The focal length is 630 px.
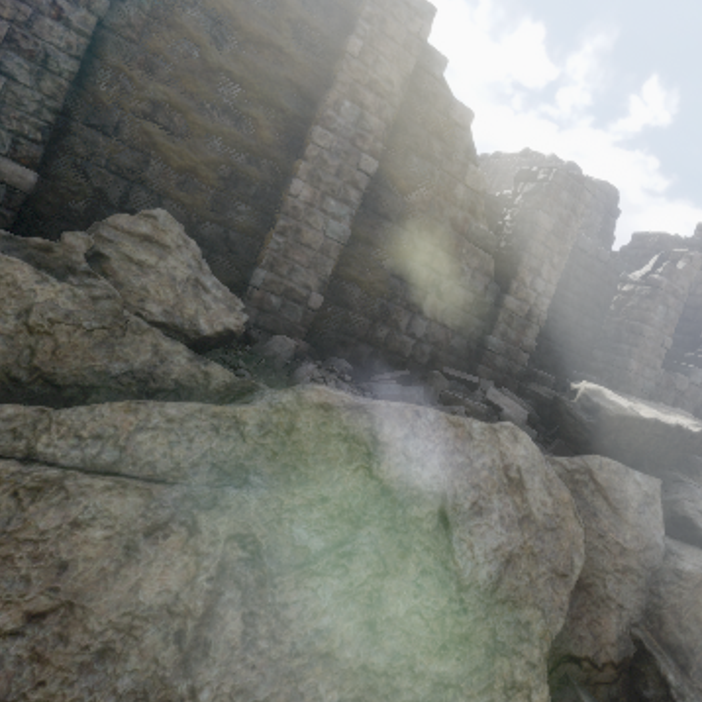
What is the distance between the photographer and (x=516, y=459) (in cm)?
838

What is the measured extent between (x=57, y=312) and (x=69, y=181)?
3.05 metres

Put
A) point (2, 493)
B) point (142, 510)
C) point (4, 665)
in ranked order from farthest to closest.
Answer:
point (142, 510) → point (2, 493) → point (4, 665)

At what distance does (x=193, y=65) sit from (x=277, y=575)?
782cm

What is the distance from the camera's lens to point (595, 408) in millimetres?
11138

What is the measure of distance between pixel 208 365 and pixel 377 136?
222 inches

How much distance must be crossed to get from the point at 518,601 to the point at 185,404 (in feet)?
15.4

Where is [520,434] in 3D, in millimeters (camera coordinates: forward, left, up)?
(8621, -2431, -1163)

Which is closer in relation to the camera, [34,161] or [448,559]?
[448,559]

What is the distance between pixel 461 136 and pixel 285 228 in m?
4.31

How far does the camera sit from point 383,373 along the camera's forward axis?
1283 centimetres

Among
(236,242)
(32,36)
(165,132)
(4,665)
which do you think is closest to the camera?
(4,665)

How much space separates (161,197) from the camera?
34.1ft

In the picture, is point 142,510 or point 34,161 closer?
point 142,510

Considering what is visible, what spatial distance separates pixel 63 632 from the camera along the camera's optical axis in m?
6.04

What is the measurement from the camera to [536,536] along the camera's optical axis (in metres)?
8.08

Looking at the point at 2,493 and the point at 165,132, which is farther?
the point at 165,132

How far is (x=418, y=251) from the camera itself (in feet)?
41.3

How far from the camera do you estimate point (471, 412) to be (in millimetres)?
11209

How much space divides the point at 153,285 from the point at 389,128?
5537 millimetres

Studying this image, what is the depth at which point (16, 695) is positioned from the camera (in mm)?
5791

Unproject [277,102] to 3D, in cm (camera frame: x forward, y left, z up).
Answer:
(1077, 117, 421)

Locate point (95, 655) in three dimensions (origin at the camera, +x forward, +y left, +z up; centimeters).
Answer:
(605, 226, -276)
